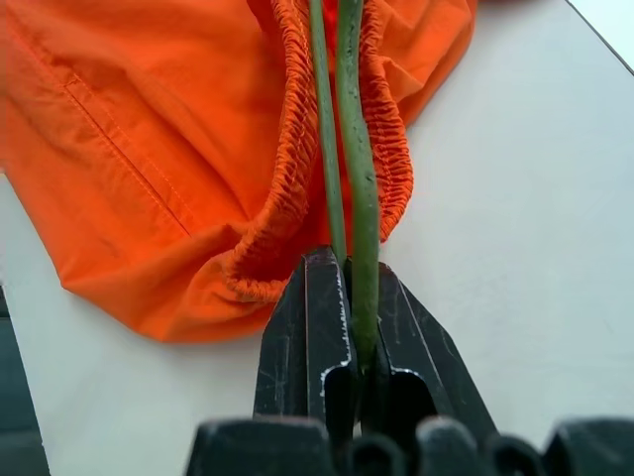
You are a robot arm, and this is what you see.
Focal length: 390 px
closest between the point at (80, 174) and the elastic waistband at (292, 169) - The elastic waistband at (292, 169)
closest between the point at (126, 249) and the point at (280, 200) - The point at (280, 200)
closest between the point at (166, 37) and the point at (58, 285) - The point at (58, 285)
